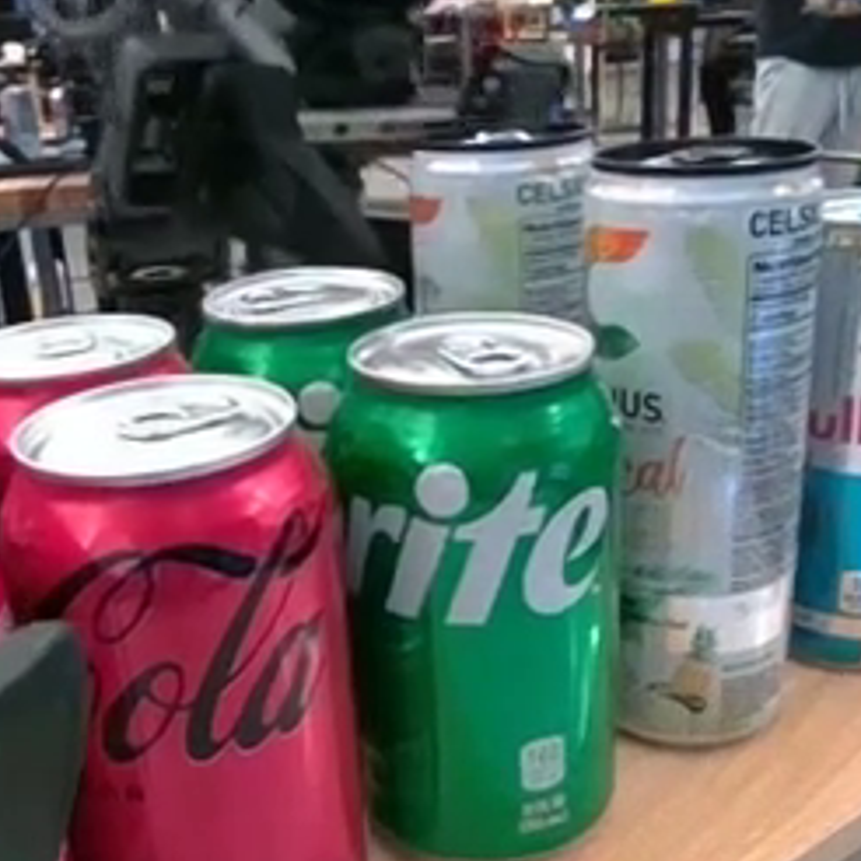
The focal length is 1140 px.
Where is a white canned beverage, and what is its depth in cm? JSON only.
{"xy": [502, 183], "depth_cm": 27.8}
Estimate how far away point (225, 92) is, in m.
0.350
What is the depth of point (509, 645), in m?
0.250
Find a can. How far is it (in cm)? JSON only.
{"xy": [477, 435], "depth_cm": 23.3}
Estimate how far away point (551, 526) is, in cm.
24.1
